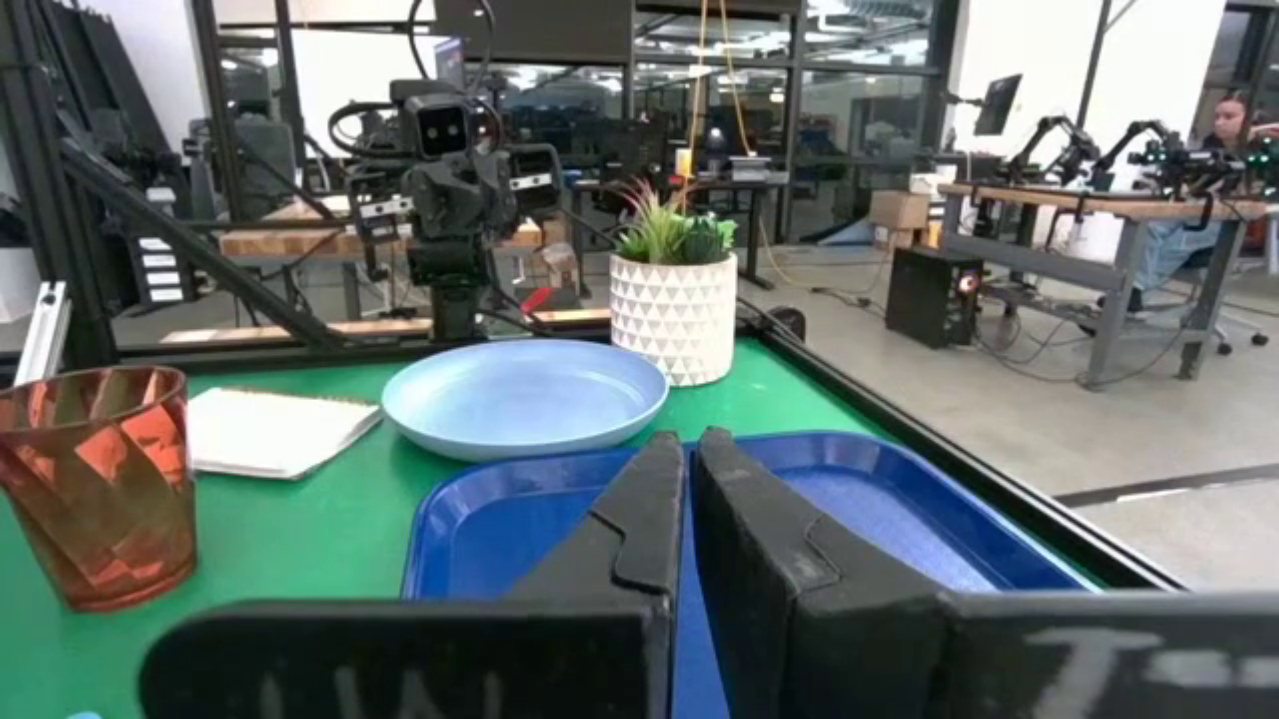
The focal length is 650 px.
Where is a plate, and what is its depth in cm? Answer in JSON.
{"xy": [500, 400], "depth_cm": 61.0}
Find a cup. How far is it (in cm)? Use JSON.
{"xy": [94, 460], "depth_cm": 31.3}
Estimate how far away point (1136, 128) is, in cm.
312.0
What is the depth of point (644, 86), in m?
4.658
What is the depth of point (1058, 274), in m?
3.033
